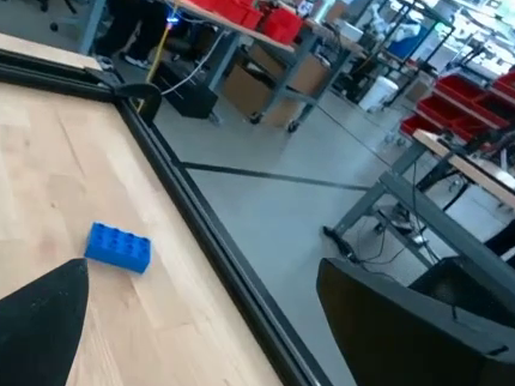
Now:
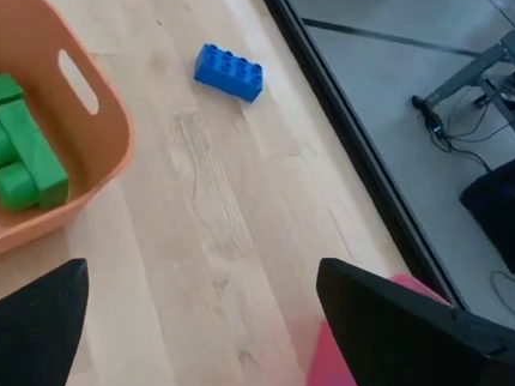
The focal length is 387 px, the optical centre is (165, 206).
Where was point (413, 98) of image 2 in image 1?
[324, 228]
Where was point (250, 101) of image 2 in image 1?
[140, 272]
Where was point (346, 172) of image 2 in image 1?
[241, 333]
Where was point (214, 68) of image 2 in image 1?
[102, 246]
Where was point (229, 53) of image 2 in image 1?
[116, 230]
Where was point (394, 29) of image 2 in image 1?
[296, 172]
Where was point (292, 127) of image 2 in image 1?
[184, 294]
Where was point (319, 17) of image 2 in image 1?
[232, 165]
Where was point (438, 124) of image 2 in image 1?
[350, 250]
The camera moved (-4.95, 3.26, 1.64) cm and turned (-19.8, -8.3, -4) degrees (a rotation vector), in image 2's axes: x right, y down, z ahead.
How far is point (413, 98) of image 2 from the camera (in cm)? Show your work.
In image 1: (324, 228)
Lens distortion: small
Corrected for the turn = (324, 228) rotated by (19.8, 8.3, 4) degrees = (405, 102)
Shift in x = 405 - 413 = -8 px, too small to triangulate
Depth ≈ 229.7 cm
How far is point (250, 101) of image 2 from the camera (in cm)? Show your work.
In image 1: (140, 272)
Lens distortion: small
Corrected for the turn = (140, 272) rotated by (19.8, 8.3, 4) degrees = (197, 137)
Shift in x = 197 - 250 = -53 px
Pixels from centre = 197 - 165 = 32 px
Depth = (focal length · move right - pixels from centre · move ahead) / shift = (387 · (-4.95) - 32 · 1.64) / (-53) = (-1915.65 - 52.48) / (-53) = -1968.13 / (-53) = 37.1 cm
